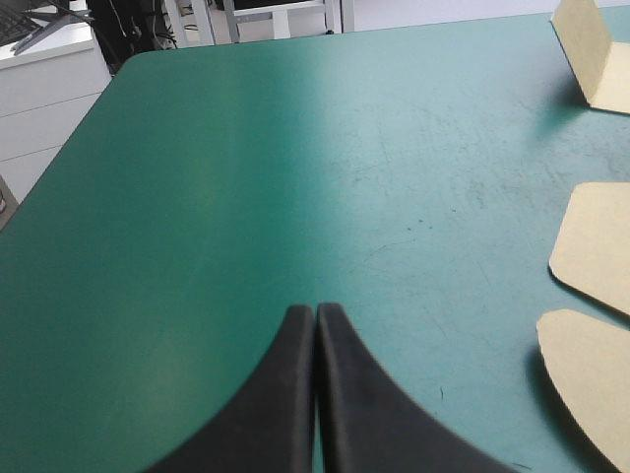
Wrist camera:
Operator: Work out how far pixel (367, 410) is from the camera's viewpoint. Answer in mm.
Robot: about 73mm
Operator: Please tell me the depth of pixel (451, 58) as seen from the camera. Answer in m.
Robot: about 0.585m
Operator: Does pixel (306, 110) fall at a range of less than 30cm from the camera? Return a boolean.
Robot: false
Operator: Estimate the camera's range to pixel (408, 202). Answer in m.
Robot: about 0.389m
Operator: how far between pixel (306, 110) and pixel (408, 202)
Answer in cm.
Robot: about 18.5cm
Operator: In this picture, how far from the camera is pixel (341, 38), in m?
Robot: about 0.665m
